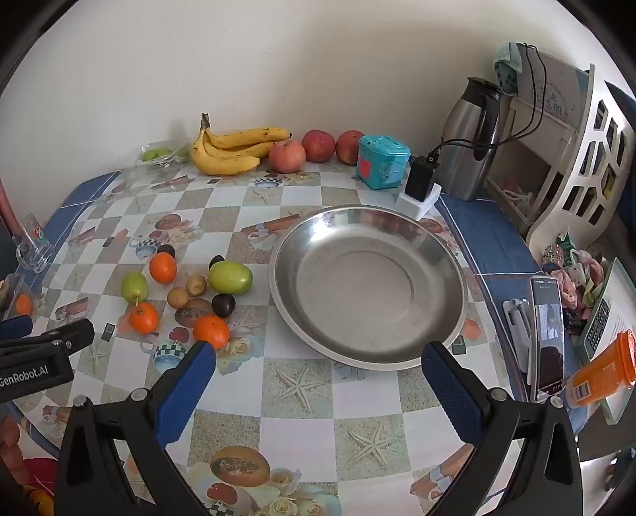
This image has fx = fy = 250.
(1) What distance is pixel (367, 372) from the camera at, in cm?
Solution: 22.4
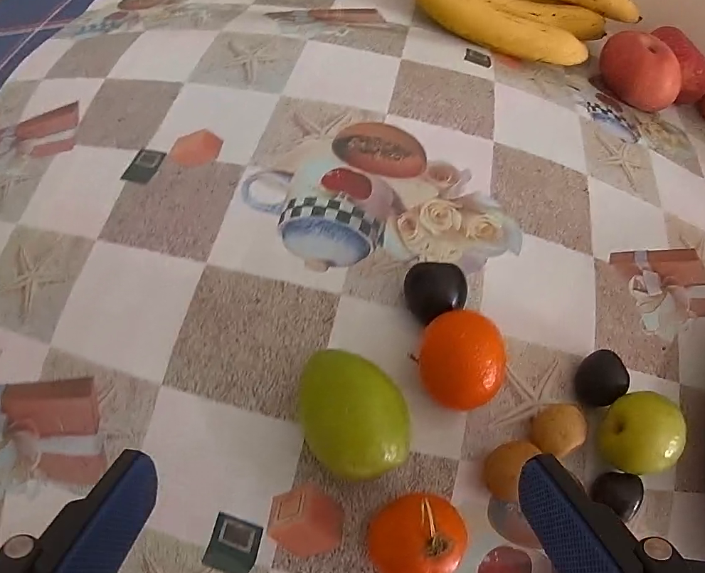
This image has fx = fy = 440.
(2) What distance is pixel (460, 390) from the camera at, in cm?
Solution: 15.7
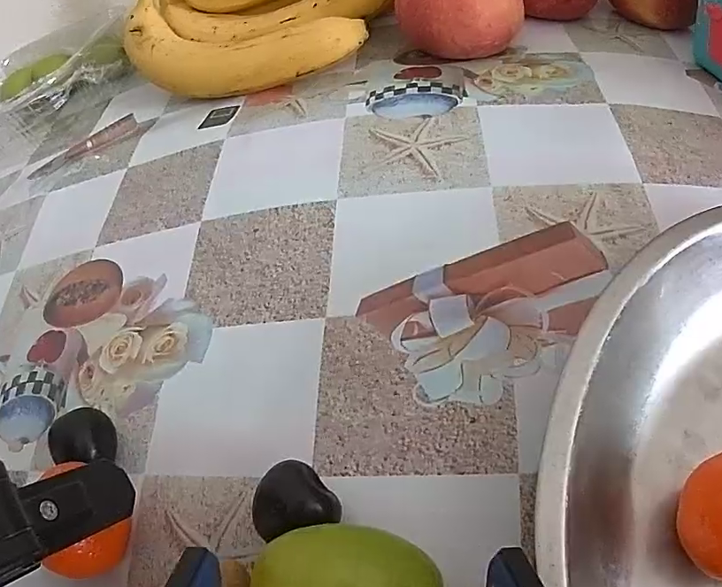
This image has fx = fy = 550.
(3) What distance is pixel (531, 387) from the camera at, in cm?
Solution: 16.9
